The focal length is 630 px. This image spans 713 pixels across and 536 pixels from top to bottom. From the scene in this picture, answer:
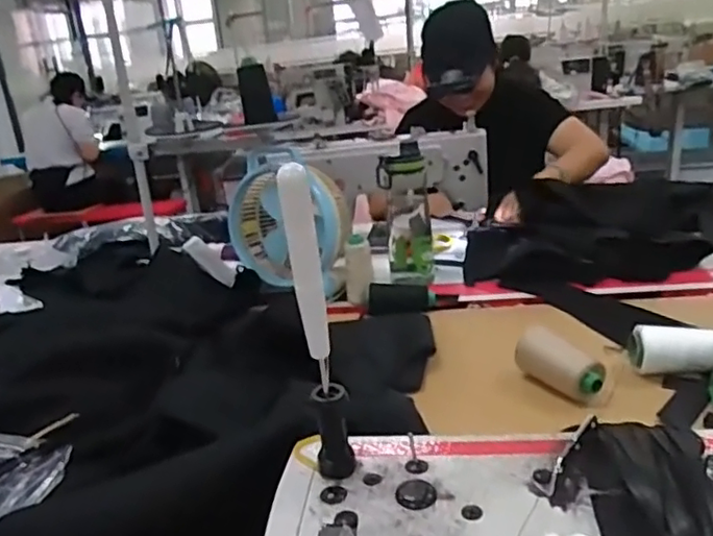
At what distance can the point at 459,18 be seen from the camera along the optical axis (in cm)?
139.7

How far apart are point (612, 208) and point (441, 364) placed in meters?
0.673

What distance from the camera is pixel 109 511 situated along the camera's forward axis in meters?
0.465

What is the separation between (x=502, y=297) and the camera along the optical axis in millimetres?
1029

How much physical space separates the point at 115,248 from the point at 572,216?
914mm

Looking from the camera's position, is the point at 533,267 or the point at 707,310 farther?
the point at 533,267

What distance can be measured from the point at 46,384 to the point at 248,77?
0.529 meters

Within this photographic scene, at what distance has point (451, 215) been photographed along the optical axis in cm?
145.3

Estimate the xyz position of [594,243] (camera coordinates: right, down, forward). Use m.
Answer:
(0.395, -0.041, 1.061)

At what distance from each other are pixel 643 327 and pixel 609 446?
52.9 cm

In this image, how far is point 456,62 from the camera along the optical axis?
1443 millimetres

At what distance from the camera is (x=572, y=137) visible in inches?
56.74

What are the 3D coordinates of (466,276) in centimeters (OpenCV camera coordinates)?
(18.9, 1.5, 109.5)

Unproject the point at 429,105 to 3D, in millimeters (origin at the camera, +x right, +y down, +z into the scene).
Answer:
(178, -395, 1545)

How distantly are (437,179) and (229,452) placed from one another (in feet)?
2.695

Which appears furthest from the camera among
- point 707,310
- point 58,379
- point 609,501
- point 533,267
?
point 533,267

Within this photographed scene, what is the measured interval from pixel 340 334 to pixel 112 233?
2.182 feet

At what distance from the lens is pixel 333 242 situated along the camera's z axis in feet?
3.344

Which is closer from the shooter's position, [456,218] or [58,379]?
[58,379]

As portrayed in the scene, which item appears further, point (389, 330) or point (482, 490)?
point (389, 330)

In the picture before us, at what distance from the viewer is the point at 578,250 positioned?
3.405ft

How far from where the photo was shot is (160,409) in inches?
24.48

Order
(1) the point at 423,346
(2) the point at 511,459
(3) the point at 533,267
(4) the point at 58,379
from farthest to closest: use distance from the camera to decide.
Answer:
(3) the point at 533,267 → (1) the point at 423,346 → (4) the point at 58,379 → (2) the point at 511,459
